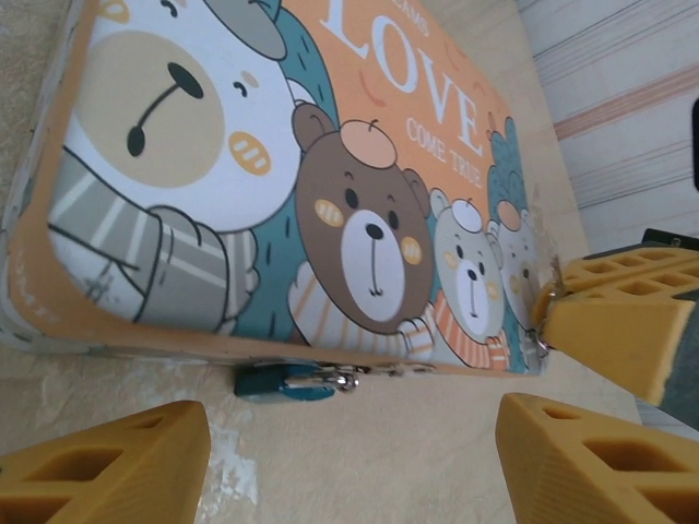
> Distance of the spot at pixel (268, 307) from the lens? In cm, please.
~7.3 cm
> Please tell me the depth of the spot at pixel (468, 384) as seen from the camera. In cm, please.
~25.8 cm
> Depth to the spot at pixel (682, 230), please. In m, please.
~0.558 m
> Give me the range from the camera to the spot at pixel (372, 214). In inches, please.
~4.0 in
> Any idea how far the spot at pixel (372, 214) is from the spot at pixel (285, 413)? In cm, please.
~9.3 cm
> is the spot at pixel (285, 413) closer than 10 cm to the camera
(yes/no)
No
